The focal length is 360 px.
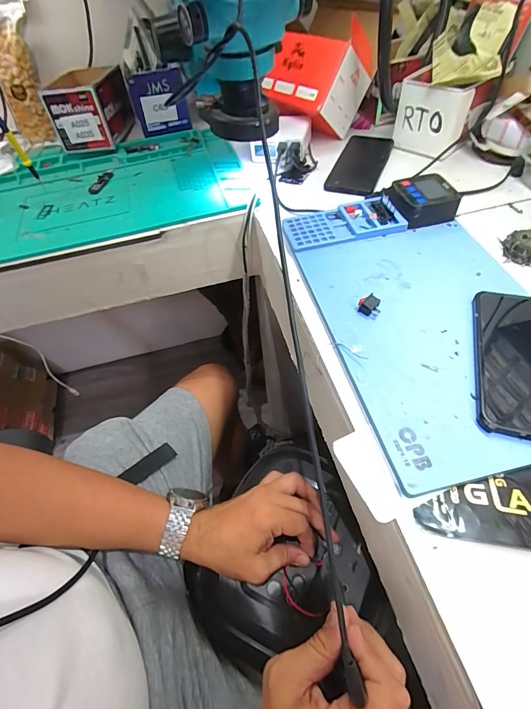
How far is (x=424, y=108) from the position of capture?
1.863ft

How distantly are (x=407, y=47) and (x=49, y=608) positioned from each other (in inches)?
38.31

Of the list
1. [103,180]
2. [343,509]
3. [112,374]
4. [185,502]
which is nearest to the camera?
[185,502]

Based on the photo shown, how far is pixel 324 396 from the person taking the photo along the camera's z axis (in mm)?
424

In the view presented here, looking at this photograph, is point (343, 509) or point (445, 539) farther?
point (343, 509)

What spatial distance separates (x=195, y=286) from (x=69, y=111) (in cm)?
37.8

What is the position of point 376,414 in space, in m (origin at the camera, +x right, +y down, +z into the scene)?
(0.096, 0.053, 0.310)

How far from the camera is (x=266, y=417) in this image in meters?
1.185

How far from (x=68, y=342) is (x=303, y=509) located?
1.086m

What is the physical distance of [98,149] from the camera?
663 mm

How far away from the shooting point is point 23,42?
2.171 feet

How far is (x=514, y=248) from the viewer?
432 mm

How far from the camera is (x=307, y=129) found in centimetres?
61.1

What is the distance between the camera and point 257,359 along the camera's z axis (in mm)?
955

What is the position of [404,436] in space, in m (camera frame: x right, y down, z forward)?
(0.116, 0.069, 0.298)

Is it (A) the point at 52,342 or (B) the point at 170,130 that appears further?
(A) the point at 52,342

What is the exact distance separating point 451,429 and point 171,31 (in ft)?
1.930

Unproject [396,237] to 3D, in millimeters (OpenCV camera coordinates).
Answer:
(166, -147, 465)

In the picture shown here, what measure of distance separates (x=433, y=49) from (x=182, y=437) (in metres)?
0.724

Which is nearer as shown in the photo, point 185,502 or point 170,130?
point 185,502

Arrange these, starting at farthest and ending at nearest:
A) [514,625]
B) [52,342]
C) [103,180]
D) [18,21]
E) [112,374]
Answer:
[112,374] > [52,342] > [18,21] > [103,180] > [514,625]

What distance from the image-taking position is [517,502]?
26.7 centimetres

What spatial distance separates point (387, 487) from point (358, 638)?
106mm
